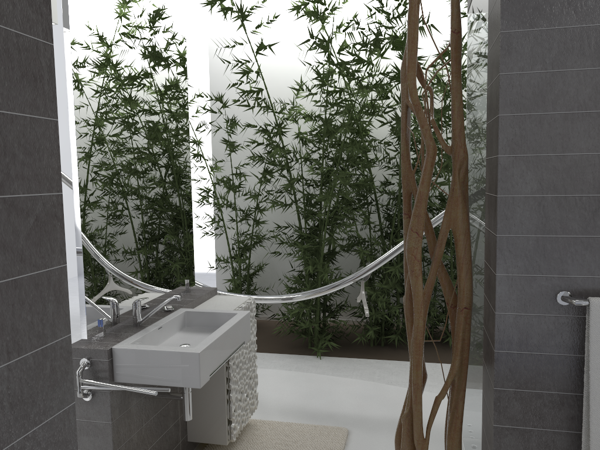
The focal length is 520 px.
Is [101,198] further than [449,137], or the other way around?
[449,137]

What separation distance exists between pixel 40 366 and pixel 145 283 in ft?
5.88

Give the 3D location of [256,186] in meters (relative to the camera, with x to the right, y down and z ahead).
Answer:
(-0.52, -0.46, 6.21)

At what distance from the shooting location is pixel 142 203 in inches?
104

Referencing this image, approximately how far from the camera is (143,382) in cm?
213

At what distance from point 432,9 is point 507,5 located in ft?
14.1

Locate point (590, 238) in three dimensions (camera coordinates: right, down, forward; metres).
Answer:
(0.95, 0.04, 1.69)

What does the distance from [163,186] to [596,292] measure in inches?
83.4

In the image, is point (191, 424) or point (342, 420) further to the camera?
point (342, 420)

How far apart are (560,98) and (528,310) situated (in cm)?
70

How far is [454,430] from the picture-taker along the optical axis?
6.43 feet

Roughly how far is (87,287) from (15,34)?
153cm

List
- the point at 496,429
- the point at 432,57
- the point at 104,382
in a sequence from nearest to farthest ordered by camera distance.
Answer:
the point at 496,429
the point at 104,382
the point at 432,57

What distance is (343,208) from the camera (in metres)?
5.07

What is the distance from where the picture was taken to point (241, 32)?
6076 millimetres

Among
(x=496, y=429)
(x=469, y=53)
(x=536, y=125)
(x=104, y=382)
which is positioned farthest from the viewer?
(x=469, y=53)

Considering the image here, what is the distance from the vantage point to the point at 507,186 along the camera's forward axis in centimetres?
173

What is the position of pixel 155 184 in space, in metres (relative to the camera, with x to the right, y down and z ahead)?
(-0.77, -0.21, 2.77)

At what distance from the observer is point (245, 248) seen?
18.9 ft

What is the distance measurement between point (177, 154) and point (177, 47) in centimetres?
63

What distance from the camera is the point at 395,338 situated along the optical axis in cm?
515

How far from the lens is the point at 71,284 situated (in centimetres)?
849

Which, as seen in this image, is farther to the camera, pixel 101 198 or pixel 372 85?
pixel 372 85
